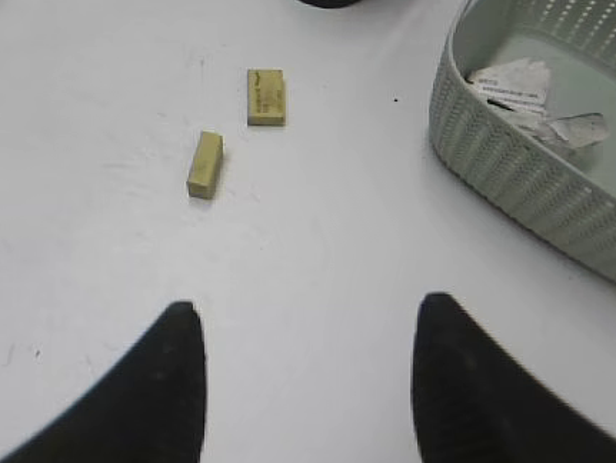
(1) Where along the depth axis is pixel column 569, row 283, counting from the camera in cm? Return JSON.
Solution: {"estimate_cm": 39.4}
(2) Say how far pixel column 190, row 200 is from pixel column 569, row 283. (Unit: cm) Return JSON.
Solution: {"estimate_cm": 21.6}
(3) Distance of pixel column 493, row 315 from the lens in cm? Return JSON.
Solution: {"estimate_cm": 38.3}
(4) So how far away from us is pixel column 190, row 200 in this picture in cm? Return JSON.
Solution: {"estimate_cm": 38.7}
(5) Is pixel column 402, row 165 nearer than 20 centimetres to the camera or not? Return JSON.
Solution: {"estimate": false}
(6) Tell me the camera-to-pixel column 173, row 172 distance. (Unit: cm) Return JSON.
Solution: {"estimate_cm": 39.2}
